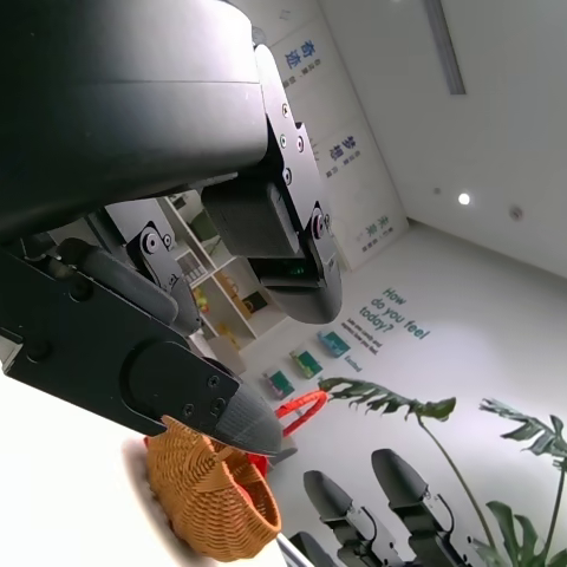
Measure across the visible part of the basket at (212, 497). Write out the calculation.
Actual span ≈ 10.9 cm
Edges: (165, 511), (253, 463)
Span in the image = sqrt((253 - 165)^2 + (511 - 463)^2) = 100 px
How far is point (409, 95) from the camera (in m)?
3.230
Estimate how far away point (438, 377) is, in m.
3.090
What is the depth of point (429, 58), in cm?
285.0
